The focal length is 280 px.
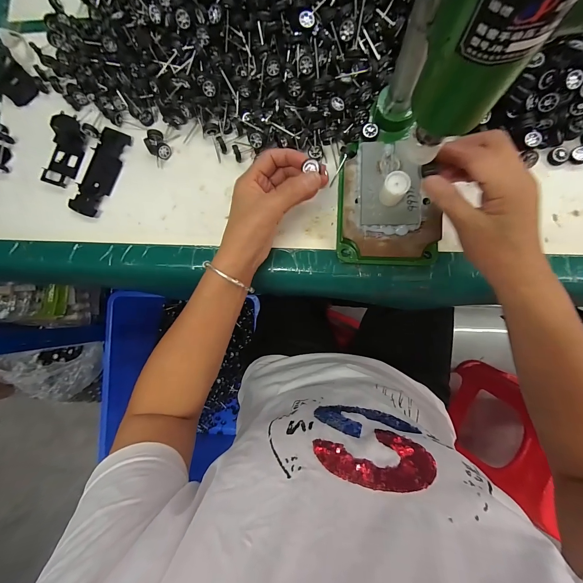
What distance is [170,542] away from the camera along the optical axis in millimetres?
173

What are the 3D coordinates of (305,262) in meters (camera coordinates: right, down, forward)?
(0.018, -0.037, 0.353)

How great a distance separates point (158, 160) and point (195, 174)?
5.4 centimetres

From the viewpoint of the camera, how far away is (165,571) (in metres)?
0.159

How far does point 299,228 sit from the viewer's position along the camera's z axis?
0.353 m

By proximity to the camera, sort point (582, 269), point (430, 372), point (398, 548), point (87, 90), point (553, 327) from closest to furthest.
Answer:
point (398, 548), point (553, 327), point (582, 269), point (87, 90), point (430, 372)

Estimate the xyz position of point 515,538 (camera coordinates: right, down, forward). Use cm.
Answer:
(14.3, 15.8, 17.7)

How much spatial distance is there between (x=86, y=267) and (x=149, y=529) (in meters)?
0.350

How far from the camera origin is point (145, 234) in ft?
1.228

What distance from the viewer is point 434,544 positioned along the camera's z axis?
16.8 cm

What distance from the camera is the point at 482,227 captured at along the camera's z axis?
238 millimetres

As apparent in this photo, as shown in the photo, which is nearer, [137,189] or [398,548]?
[398,548]

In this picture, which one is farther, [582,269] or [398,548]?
[582,269]

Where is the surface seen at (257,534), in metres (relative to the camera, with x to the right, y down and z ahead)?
(-0.022, 0.153, 0.175)

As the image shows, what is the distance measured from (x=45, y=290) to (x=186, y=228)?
0.584 metres

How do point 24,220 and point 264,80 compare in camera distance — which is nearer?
point 264,80

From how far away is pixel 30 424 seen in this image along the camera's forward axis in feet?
4.258

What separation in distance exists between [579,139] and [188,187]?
478 mm

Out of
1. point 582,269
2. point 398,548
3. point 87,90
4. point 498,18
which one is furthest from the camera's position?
point 87,90

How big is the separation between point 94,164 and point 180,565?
1.508ft

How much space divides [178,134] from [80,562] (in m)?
0.439

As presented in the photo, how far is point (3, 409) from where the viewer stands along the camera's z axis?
46.66 inches

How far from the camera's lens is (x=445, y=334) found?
553mm
